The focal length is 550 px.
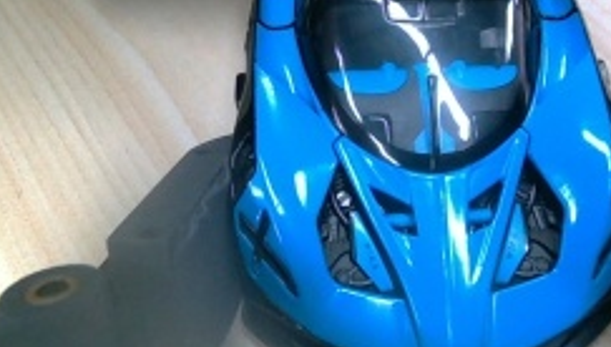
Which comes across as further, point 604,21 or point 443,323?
point 604,21

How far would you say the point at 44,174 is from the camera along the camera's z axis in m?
0.122

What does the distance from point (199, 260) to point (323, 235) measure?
16mm

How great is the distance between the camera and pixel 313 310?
72mm

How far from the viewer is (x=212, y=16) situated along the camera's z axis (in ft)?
0.450

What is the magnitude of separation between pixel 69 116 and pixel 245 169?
67mm

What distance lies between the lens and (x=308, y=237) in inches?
2.89

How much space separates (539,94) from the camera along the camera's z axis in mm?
76

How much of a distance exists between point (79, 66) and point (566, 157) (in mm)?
111

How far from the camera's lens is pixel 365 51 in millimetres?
80

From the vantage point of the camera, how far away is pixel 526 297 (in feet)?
0.223

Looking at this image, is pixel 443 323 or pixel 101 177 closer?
pixel 443 323

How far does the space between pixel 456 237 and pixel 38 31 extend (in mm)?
118

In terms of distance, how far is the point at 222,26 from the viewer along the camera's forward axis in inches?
5.33

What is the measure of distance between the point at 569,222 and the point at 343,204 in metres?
0.030

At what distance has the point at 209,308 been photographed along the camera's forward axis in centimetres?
7.7

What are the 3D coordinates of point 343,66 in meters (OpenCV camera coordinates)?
(0.006, -0.016, 0.080)

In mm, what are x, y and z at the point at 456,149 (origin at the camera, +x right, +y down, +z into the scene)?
(21, -3, 74)

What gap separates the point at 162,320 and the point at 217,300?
1.2 centimetres

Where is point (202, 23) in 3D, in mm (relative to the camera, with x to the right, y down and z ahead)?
(-25, -37, 136)

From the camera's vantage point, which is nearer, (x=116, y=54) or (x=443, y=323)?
(x=443, y=323)
